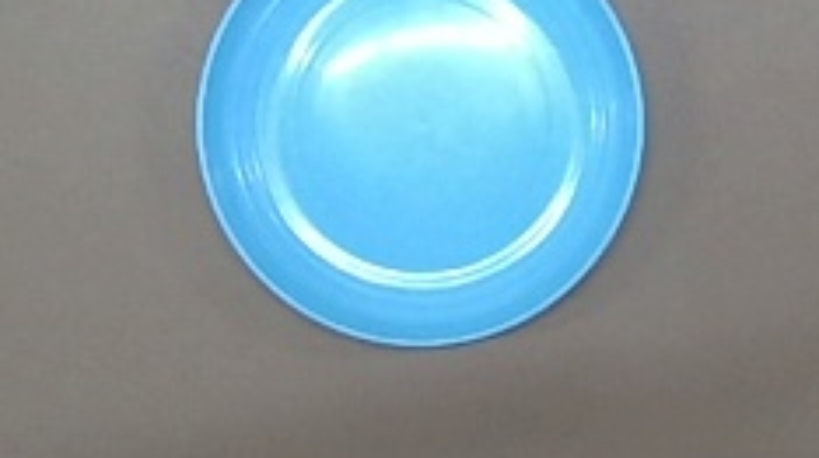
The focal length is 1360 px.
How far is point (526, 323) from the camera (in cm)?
62.2
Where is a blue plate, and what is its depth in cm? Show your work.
Position in the image: (421, 85)
Edge pixels: (197, 124), (642, 124)
Size in pixels = 642 - 197 = 445 px
Actual size: about 19.7 cm
Distance = focal length * actual size / size in pixels = 1360 * 19.7 / 445 = 60.2 cm
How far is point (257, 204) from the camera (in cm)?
60.8
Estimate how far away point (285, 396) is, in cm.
62.3
